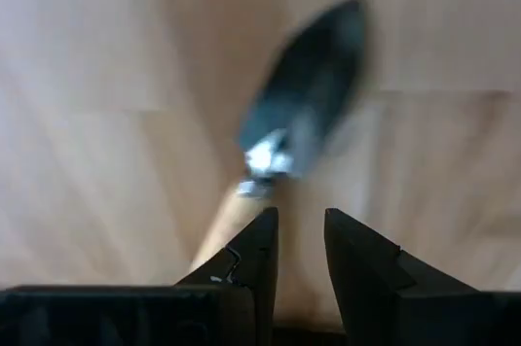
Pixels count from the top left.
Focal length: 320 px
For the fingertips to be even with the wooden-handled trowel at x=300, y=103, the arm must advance 1.0 inches.
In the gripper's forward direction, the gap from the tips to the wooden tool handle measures 1.5 inches.
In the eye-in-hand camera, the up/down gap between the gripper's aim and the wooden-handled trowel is 1.6 inches up.
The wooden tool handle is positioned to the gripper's left.
